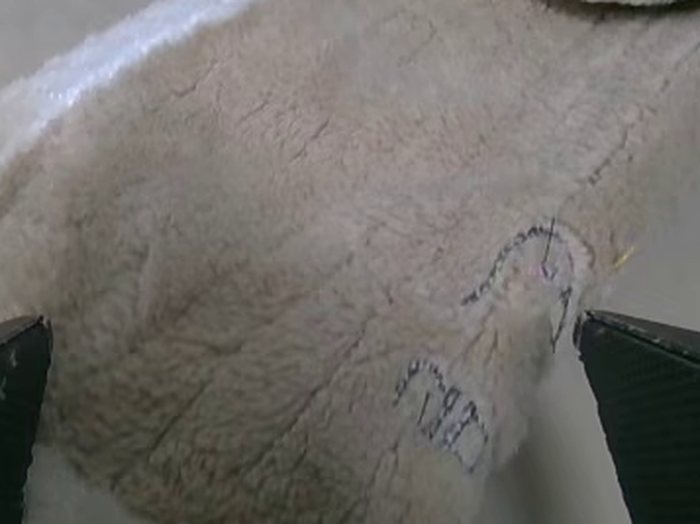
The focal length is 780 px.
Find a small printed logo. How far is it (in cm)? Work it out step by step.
Pixel: (430, 397)
Edge pixels: (404, 373), (483, 452)
Size in the image = sqrt((483 - 404)^2 + (452 - 373)^2) = 112 px
True size ≈ 1.4 cm
Depth = focal length * true size / size in the image = 780 * 1.4 / 112 = 9.8 cm
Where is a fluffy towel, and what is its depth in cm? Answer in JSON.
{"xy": [312, 209], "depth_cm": 12.3}
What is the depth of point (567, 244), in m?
0.120
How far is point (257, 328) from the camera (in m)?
0.106
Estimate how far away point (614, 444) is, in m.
0.091
